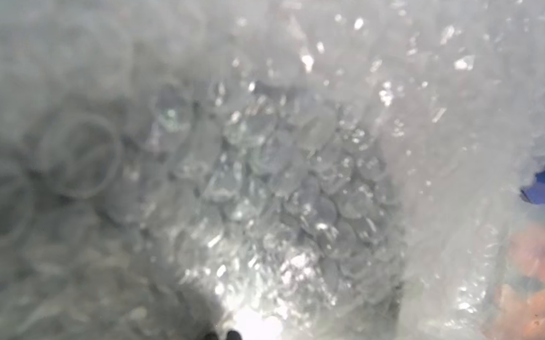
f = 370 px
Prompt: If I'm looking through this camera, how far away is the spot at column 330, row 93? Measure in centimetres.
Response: 9.6

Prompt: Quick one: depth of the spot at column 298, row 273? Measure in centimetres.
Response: 11.5

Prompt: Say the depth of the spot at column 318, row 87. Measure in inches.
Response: 3.7

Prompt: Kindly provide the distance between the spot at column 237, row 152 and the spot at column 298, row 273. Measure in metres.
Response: 0.046

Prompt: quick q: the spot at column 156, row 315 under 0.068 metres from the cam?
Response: no

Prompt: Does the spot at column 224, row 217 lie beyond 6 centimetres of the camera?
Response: yes

